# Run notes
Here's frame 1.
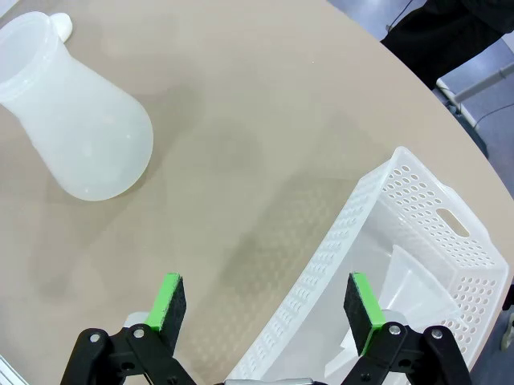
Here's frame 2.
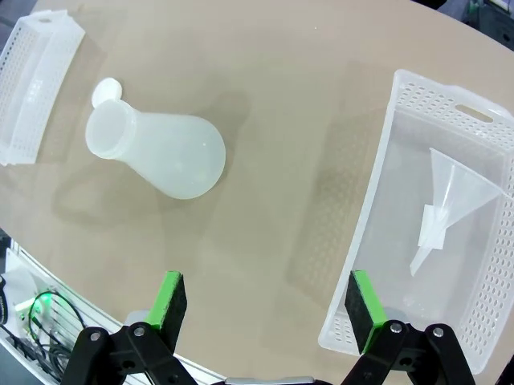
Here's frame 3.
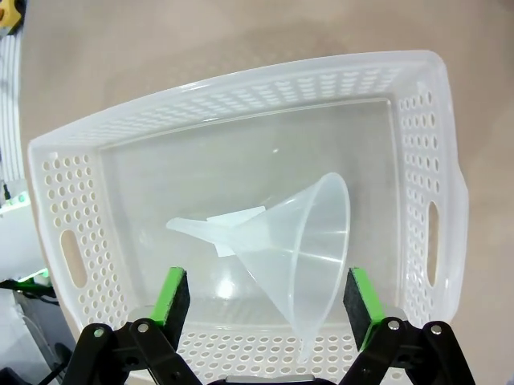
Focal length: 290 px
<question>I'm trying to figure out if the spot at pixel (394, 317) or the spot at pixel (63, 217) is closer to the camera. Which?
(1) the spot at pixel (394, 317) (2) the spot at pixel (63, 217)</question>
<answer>1</answer>
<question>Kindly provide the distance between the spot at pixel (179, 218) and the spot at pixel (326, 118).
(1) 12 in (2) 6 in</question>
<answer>2</answer>
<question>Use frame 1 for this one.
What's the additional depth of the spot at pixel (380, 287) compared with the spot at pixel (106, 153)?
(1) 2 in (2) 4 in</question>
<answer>2</answer>
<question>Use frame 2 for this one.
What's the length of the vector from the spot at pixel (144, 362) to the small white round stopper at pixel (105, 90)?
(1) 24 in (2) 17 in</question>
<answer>2</answer>
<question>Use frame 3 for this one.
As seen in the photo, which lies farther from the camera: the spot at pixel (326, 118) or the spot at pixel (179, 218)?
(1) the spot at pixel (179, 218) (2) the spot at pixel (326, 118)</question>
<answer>1</answer>
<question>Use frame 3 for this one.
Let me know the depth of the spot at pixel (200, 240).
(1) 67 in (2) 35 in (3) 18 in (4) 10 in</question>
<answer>4</answer>
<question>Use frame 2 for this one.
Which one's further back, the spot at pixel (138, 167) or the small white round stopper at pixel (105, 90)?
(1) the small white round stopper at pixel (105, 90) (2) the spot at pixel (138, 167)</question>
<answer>1</answer>
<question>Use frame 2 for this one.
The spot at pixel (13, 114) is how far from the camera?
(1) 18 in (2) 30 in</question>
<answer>1</answer>
